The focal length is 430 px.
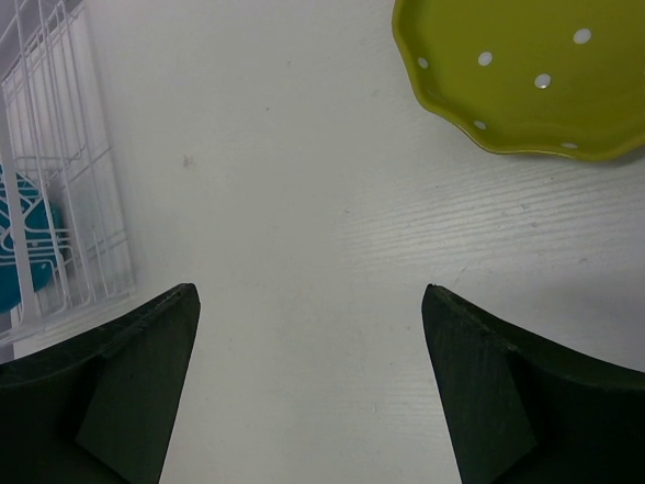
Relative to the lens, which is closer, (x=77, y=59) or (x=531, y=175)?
(x=531, y=175)

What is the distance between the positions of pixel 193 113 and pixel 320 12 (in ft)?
0.510

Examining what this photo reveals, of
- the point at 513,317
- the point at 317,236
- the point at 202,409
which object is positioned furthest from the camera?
the point at 202,409

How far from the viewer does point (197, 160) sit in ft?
1.307

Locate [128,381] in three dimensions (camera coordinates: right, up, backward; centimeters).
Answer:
(-4.2, -3.1, -9.3)

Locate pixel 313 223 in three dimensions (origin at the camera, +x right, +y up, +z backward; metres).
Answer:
(-0.007, 0.014, -0.325)

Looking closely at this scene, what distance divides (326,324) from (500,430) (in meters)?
0.237

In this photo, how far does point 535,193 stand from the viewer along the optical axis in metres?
0.239

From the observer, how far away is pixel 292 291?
33.8 centimetres

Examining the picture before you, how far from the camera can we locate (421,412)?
0.920 ft

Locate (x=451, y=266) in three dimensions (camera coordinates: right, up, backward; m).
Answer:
(0.079, -0.015, -0.267)

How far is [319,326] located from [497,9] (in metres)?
0.233

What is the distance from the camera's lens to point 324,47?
1.035 feet

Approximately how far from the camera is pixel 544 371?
0.245ft

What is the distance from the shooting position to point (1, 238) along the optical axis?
0.484 metres

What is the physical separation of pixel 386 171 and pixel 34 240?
1.321ft

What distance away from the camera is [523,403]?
0.078 meters

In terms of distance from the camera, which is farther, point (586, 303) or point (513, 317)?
point (513, 317)

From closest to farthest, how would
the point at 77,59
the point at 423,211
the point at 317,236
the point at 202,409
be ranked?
1. the point at 423,211
2. the point at 317,236
3. the point at 202,409
4. the point at 77,59

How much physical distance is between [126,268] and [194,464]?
0.709 feet

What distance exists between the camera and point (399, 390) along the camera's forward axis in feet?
0.947

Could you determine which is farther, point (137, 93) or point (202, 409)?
point (137, 93)

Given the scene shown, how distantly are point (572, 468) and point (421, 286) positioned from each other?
21.4cm
